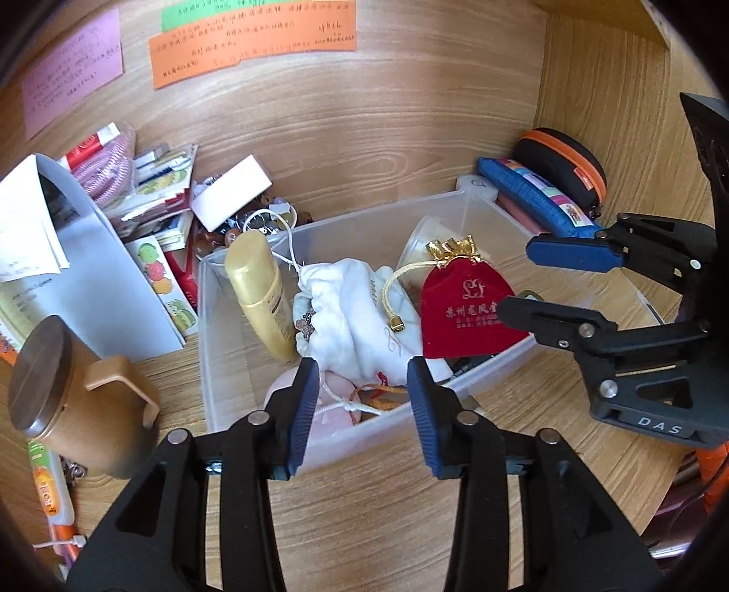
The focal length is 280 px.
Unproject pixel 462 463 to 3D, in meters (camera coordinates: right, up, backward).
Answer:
(0.026, -0.045, -0.062)

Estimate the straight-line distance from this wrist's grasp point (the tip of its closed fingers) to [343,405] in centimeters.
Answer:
3.4

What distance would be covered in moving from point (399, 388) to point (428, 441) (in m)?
0.104

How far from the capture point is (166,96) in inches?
6.50

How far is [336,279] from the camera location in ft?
0.554

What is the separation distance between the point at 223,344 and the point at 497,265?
0.802ft

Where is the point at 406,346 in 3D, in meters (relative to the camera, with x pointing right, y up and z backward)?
(0.027, -0.034, -0.181)

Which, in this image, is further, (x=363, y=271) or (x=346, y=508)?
(x=363, y=271)

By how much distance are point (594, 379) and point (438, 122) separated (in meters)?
0.348

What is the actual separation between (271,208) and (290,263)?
92 mm

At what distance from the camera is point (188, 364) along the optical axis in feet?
0.685

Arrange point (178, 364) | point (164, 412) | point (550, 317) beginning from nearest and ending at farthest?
point (550, 317) < point (164, 412) < point (178, 364)

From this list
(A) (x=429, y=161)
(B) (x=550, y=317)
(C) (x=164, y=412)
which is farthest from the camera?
(A) (x=429, y=161)

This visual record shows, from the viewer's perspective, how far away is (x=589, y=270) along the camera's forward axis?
4.70 inches

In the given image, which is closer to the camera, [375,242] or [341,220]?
[341,220]

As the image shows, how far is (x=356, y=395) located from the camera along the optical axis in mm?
166

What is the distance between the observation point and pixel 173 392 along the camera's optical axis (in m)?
0.189

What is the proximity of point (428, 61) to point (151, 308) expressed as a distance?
1.277ft

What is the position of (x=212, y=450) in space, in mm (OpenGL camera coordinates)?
(-46, -47, -66)

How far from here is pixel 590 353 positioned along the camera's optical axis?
0.261 ft

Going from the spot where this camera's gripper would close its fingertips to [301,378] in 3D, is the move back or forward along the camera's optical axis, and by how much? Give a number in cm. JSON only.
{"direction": "back", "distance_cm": 3.0}

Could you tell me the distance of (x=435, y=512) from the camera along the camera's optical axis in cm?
13.6

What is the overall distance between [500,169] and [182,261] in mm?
402

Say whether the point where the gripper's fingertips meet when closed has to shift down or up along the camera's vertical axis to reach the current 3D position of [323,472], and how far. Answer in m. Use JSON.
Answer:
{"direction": "down", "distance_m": 0.083}

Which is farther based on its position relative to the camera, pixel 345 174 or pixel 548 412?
pixel 345 174

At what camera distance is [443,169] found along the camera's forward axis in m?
0.364

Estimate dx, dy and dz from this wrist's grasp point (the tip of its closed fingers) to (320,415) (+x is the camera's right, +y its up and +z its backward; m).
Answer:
(-0.024, -0.032, -0.014)
